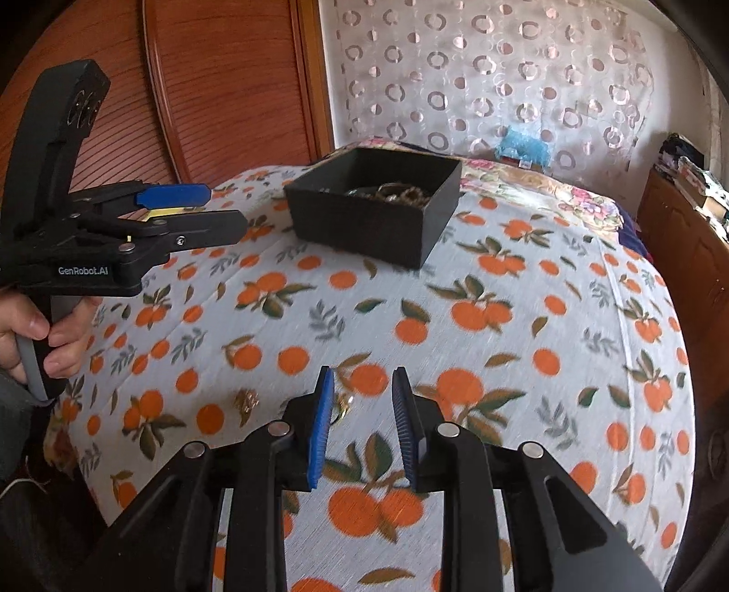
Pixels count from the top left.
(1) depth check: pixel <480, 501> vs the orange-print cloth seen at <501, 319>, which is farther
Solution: The orange-print cloth seen at <501, 319>
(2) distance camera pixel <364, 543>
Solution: About 9.6 centimetres
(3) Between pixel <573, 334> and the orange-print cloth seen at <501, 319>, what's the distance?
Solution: About 6.1 centimetres
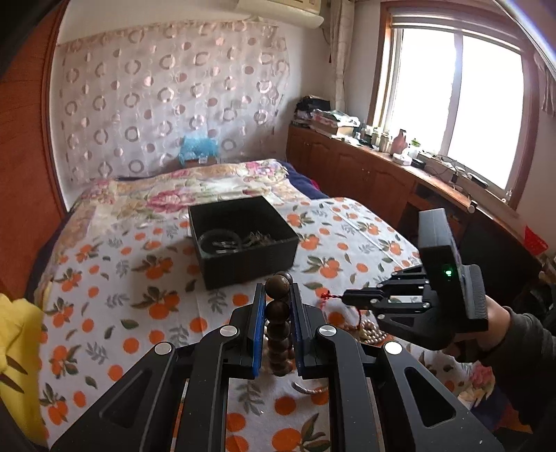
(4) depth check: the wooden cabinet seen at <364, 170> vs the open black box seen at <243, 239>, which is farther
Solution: The wooden cabinet
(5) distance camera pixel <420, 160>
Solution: About 132.9 centimetres
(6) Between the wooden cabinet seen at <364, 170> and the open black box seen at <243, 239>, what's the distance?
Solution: About 140.6 centimetres
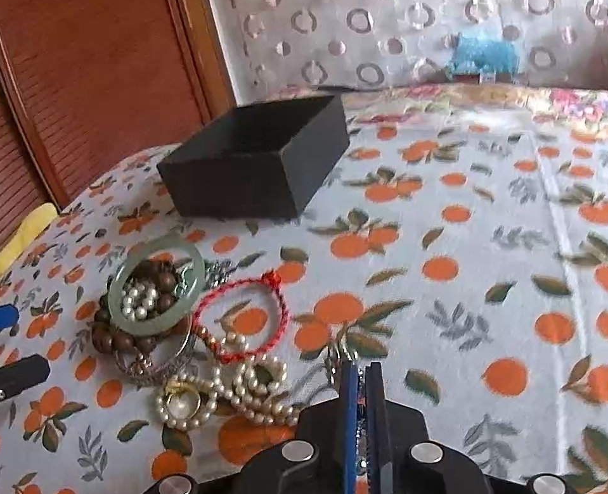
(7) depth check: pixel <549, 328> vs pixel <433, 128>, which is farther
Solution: Pixel <433, 128>
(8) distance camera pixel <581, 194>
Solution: About 23.8 centimetres
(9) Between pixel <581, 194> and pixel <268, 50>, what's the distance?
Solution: About 225.7 centimetres
